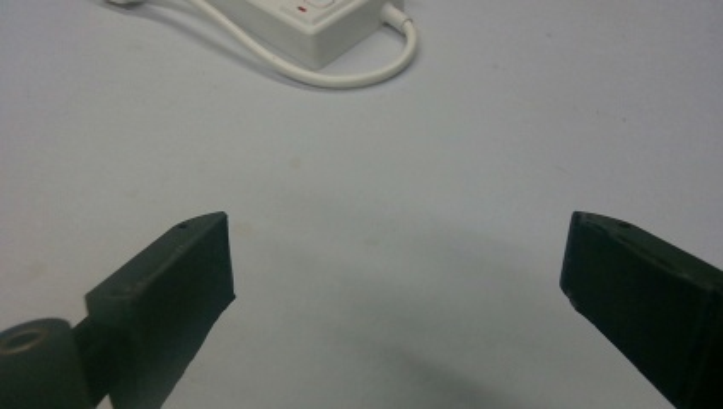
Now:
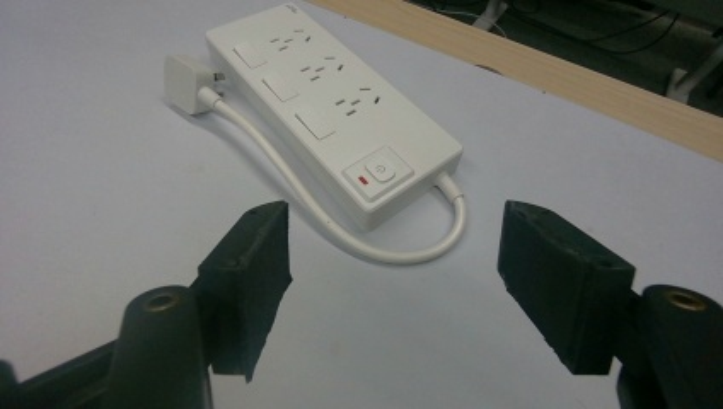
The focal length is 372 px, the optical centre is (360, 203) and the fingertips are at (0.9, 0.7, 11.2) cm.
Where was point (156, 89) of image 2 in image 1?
out of view
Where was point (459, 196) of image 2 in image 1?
[406, 21]
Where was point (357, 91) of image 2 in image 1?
out of view
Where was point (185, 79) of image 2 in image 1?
out of view
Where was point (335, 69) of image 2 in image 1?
out of view
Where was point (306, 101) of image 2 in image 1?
out of view
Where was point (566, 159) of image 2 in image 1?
out of view
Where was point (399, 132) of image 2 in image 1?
out of view
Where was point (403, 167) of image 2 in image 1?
out of view
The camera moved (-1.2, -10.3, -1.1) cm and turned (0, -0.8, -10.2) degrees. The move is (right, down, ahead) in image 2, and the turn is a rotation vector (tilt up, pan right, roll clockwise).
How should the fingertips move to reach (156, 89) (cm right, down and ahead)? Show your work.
Match in image 1: out of view, so can't triangulate
Depth by eye ≈ 29.3 cm
Right of the camera ≈ -16.3 cm
Down from the camera ≈ -9.1 cm
From the fingertips = (right, down, depth) − fingertips = (-16.3, -9.1, 29.3) − (0.9, 0.7, 11.2) = (-17.2, -9.8, 18.1) cm
Between the fingers? no
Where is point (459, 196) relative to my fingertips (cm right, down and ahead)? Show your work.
Match in image 1: (406, 21)
Lens distortion: small
Without the rotation = (406, 21) rotated by (0, 0.8, 10.2) degrees = (443, 32)
Shift in y = 32 − 196 = -164 px
Pixels from centre = 32 − 203 = -171 px
Depth = (focal length × move down − pixels from centre × move ahead) / shift = (372 × (-10.3) − (-171) × (-1.1)) / (-164) = (-3831.6 − 188.1) / (-164) = -4019.7 / (-164) = 24.5 cm
Right of the camera = (x − centre x) × depth / focal length = (459 − 360) × 24.5 / 372 = 6.5 cm
Down from the camera = (y − centre y) × depth / focal length = (196 − 203) × 24.5 / 372 = -0.5 cm
From the fingertips = (right, down, depth) − fingertips = (6.5, -0.5, 24.5) − (0.9, 0.7, 11.2) = (5.6, -1.2, 13.3) cm
Between the fingers? no
